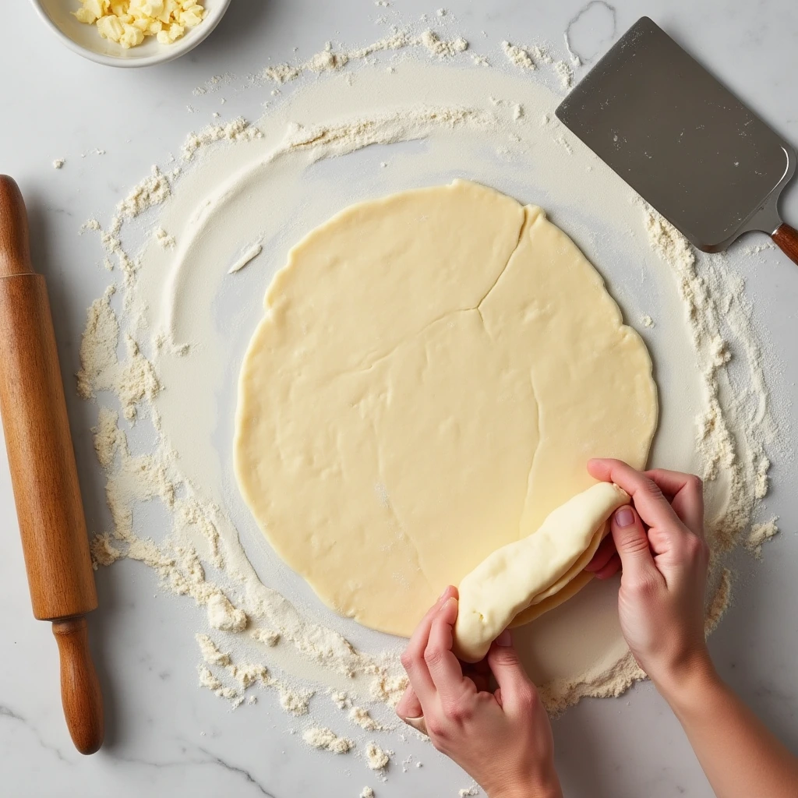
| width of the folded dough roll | 52 mm |
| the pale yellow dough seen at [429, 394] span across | 304 mm |
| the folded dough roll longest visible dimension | 154 mm |
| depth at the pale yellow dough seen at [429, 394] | 787 mm |
